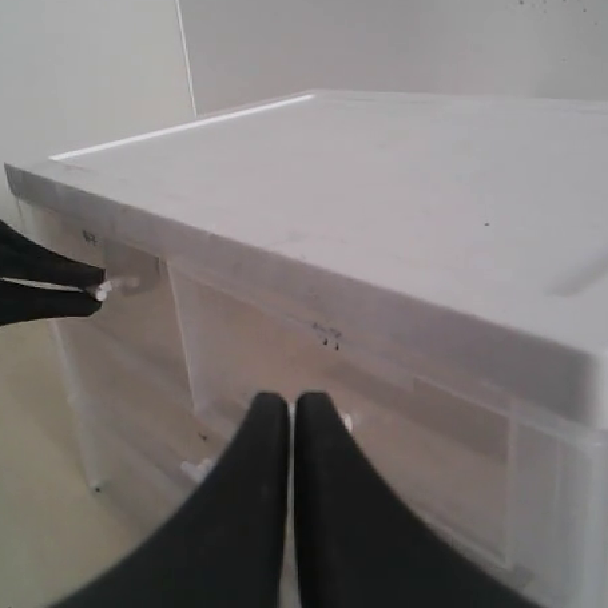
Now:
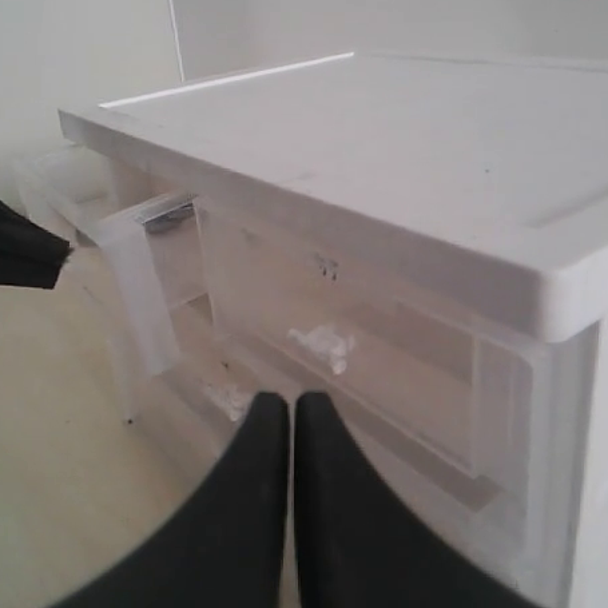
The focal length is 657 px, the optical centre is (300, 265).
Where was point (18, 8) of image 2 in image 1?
[34, 43]
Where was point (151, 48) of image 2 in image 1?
[163, 80]
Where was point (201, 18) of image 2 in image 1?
[212, 50]
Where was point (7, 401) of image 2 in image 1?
[19, 431]
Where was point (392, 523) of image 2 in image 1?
on the gripper
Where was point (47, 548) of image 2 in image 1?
[59, 581]
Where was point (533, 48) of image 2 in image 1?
[540, 79]
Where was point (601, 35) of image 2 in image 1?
[607, 66]
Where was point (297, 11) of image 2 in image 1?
[306, 43]
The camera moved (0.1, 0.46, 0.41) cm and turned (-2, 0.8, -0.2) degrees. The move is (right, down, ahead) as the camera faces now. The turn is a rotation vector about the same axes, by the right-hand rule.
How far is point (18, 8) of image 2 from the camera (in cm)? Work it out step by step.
In image 1: (34, 43)
Lens distortion: small
Without the rotation = (34, 43) rotated by (2, -0.8, 0.2) degrees = (21, 15)
Parallax in y = 15 - 8 = 7 px, too small to triangulate
Estimated depth ≈ 78.1 cm
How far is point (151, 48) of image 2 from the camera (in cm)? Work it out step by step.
In image 1: (163, 80)
Lens distortion: small
Without the rotation = (163, 80) rotated by (2, -0.8, 0.2) degrees = (153, 54)
Parallax in y = 54 - 48 = 6 px, too small to triangulate
Estimated depth ≈ 91.2 cm
